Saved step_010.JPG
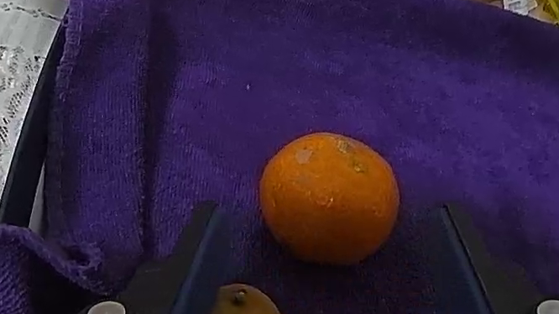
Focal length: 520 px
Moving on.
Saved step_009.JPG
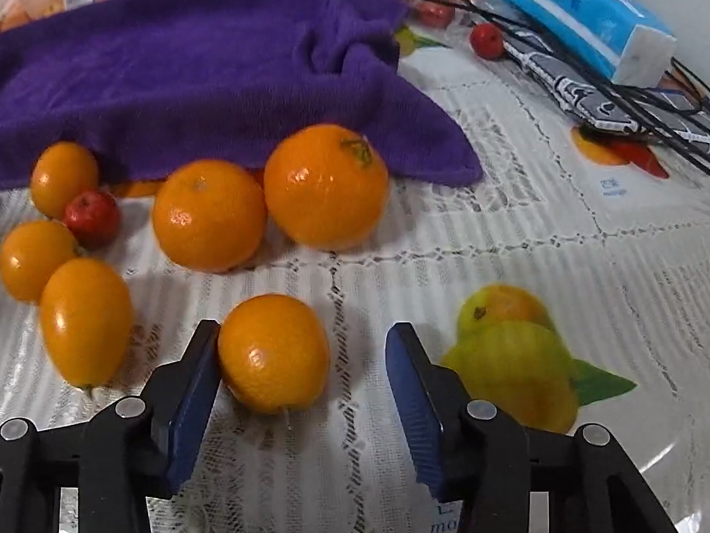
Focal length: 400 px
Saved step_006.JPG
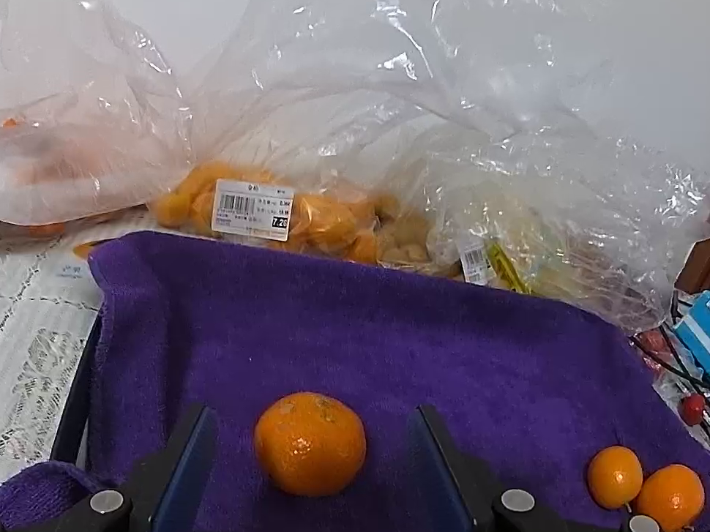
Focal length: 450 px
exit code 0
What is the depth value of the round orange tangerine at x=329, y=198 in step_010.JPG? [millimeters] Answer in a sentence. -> The distance from the camera to the round orange tangerine at x=329, y=198 in step_010.JPG is 141 millimetres.
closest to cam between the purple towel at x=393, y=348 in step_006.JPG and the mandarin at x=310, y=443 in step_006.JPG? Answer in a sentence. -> Depth-wise, of the purple towel at x=393, y=348 in step_006.JPG and the mandarin at x=310, y=443 in step_006.JPG, the nearer is the mandarin.
